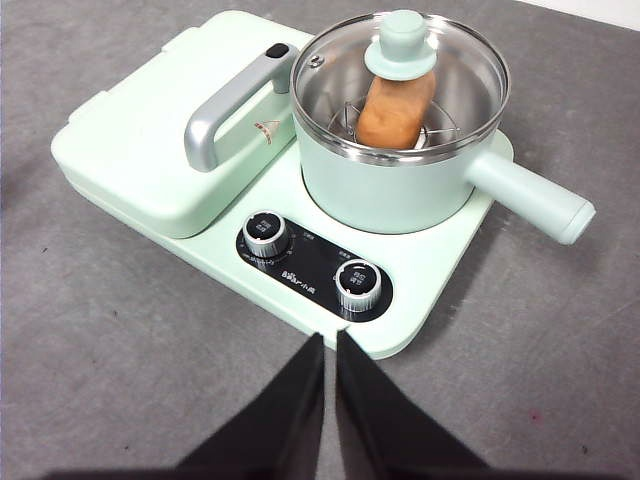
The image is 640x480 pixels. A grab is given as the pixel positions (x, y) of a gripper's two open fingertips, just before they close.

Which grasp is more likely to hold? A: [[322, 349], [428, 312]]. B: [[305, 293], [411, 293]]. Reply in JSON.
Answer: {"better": "B", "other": "misses"}

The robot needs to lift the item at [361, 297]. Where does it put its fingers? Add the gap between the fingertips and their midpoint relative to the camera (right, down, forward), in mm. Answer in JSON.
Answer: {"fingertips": [[321, 287], [394, 292]], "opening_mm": 53, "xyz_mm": [22, 37, 327]}

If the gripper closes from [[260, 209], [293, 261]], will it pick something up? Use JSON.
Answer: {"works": true}

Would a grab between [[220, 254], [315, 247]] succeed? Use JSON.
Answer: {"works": false, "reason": "blocked"}

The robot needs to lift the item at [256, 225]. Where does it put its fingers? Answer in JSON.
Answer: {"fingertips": [[231, 215], [307, 261]]}

